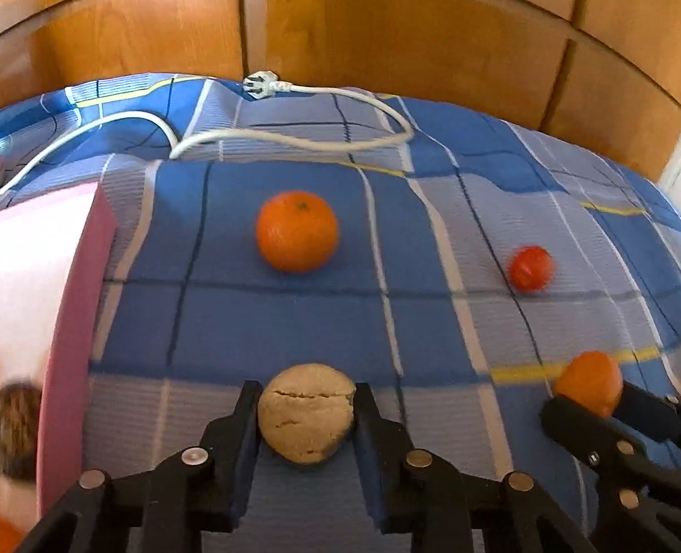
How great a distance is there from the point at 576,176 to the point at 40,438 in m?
0.447

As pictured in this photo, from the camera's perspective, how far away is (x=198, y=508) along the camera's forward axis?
57mm

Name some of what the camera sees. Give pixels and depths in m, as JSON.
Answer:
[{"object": "blue checked bedspread", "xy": [420, 337], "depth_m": 0.150}]

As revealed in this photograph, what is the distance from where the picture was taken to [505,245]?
0.200m

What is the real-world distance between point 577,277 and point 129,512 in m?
0.255

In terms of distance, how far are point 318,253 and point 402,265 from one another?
0.047m

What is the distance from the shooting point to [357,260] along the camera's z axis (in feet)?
0.575

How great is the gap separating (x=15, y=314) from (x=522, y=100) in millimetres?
534

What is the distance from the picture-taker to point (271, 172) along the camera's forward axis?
0.661 ft

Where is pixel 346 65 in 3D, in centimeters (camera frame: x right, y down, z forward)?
(1.2, -22.8, 32.2)

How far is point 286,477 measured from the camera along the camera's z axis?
0.333ft

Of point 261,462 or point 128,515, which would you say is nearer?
point 128,515

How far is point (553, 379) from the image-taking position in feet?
0.463

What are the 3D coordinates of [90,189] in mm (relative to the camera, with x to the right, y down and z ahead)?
(-129, -49, 142)

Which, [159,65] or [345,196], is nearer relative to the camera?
[345,196]

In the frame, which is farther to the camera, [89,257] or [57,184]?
[57,184]

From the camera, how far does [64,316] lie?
0.096 metres

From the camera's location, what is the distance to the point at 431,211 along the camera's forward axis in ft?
0.685
